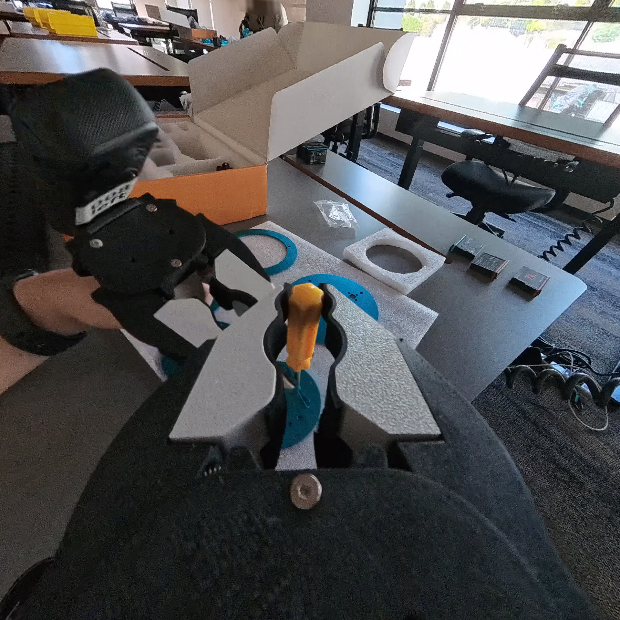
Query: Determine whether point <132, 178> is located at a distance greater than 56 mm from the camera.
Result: Yep
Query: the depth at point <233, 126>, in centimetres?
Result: 52.1 cm
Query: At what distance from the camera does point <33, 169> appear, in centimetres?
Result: 10.2 cm
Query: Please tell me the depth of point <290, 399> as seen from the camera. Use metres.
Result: 0.234 m
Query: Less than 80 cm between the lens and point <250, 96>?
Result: Yep
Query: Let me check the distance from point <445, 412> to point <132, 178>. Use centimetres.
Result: 17.1 cm
